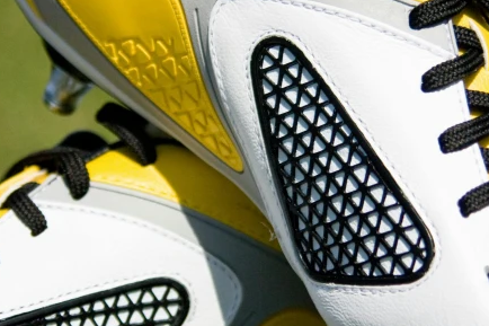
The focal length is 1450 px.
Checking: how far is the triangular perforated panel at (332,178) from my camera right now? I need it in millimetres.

383

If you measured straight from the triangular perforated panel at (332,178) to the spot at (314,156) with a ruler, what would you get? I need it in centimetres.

0.8

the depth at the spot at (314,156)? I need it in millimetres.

387

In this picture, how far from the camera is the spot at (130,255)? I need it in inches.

16.4

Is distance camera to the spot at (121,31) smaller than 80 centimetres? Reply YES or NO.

YES.

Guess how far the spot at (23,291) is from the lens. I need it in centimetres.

40.3

